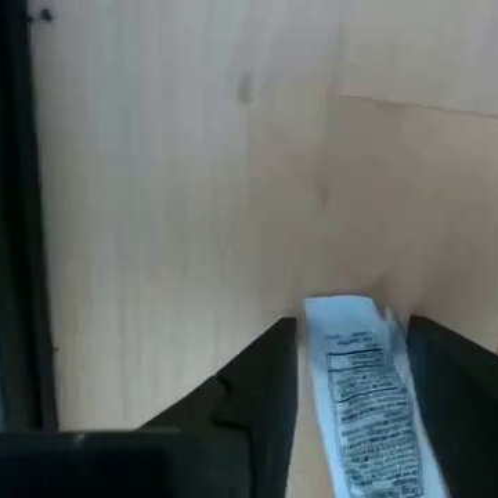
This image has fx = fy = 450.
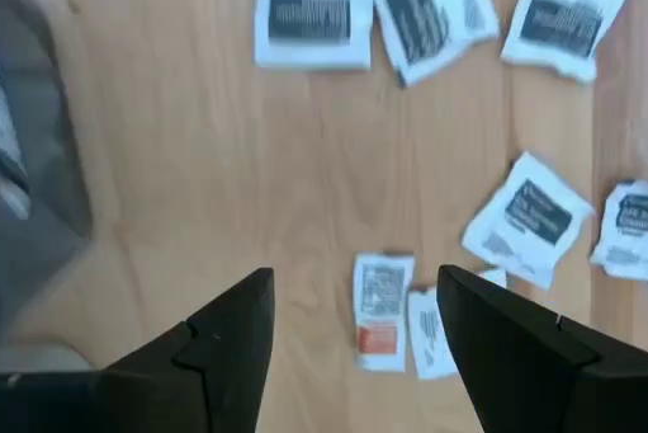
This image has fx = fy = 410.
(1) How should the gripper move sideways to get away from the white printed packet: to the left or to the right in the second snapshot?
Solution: left
